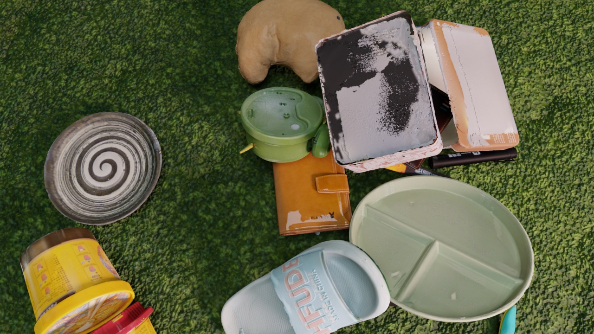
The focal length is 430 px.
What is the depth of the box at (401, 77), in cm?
55.8
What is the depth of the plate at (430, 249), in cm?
56.2
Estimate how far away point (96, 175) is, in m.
0.639
